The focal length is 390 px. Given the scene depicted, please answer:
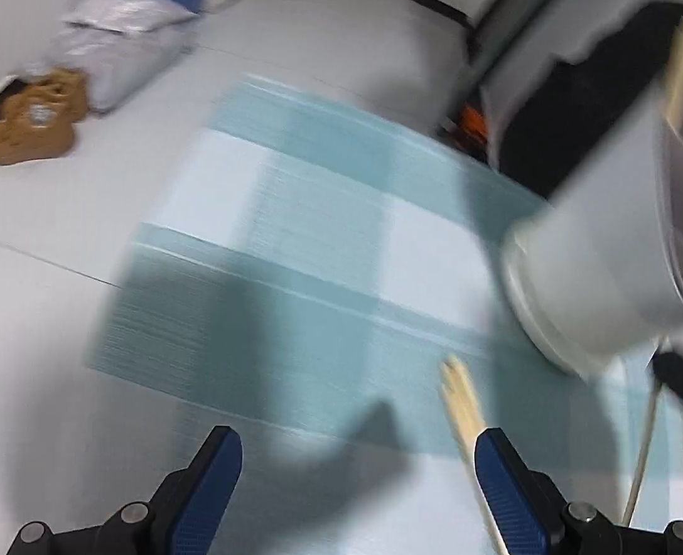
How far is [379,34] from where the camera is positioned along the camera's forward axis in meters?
1.37

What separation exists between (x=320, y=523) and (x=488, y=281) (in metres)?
0.17

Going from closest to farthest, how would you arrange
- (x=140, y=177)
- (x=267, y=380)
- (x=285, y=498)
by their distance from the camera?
(x=285, y=498), (x=267, y=380), (x=140, y=177)

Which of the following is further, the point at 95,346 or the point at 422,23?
the point at 422,23

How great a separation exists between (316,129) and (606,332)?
0.687 feet

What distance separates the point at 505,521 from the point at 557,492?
1.6cm

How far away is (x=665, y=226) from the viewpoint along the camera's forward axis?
12.0cm

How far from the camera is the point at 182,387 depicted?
0.14 metres

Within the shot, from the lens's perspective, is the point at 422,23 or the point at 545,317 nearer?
the point at 545,317

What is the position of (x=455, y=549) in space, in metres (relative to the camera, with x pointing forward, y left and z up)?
(0.140, -0.052, -0.123)

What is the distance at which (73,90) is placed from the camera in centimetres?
61.0

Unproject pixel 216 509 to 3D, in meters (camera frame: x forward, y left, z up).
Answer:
(0.084, 0.034, -0.059)

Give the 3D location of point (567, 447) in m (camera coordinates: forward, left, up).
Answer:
(0.190, -0.138, -0.099)

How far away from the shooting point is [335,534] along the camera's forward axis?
12.9 centimetres

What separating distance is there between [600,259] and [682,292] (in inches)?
1.75

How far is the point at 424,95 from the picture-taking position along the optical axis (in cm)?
118.8

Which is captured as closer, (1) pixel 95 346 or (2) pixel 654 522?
(1) pixel 95 346

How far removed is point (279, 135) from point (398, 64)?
1.27 meters

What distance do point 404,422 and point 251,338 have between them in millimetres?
78

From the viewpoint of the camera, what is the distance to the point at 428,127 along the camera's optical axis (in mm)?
1080

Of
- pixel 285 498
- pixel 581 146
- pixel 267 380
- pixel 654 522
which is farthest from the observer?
pixel 581 146

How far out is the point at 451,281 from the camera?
0.22m

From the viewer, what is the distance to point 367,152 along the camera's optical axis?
9.79 inches
